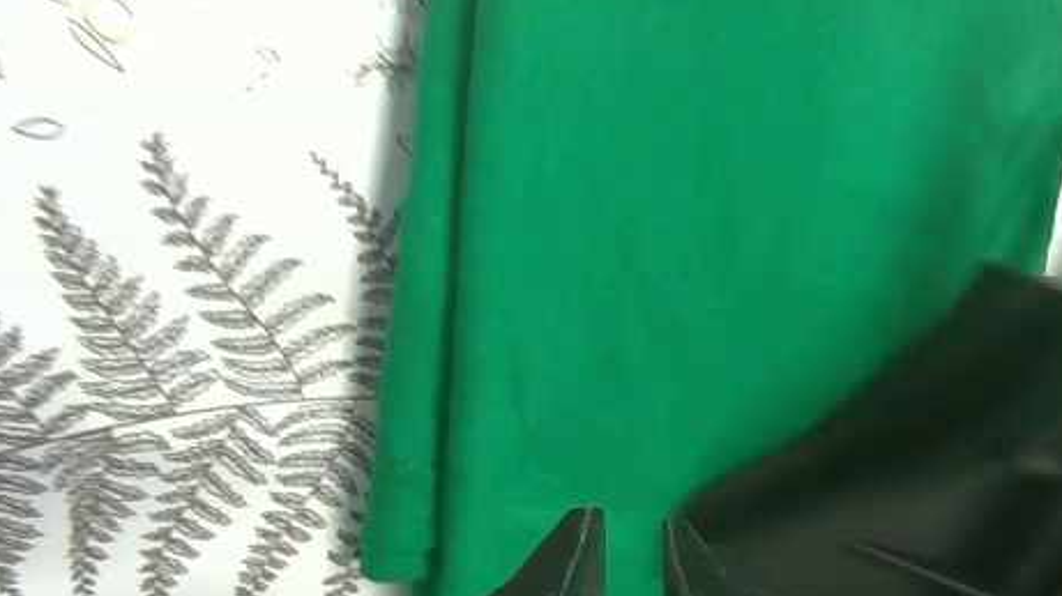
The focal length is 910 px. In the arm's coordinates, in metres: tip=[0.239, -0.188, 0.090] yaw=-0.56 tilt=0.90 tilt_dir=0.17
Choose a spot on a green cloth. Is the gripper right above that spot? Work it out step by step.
Green cloth: at (740, 109)
Where the gripper would land: (423, 438)
Error right in the image ≈ 0.087 m
Error up in the image ≈ 0.067 m
Image right, in the arm's axes = (cos(yaw), sin(yaw)) = (cos(-0.56), sin(-0.56)) = (0.847, -0.531)
Image up, in the arm's axes = (-sin(yaw), cos(yaw)) = (0.531, 0.847)
Move = error right × image right + error up × image up = 0.087 × (0.847, -0.531) + 0.067 × (0.531, 0.847) = (0.109, 0.011) m
New position = tip + move = (0.239, -0.188) + (0.109, 0.011) = (0.348, -0.177) m
Distance to move = √(0.109² + 0.011²) = 0.110 m
Lined up (within 0.02 m)? 0.110 ≥ 0.02, so no
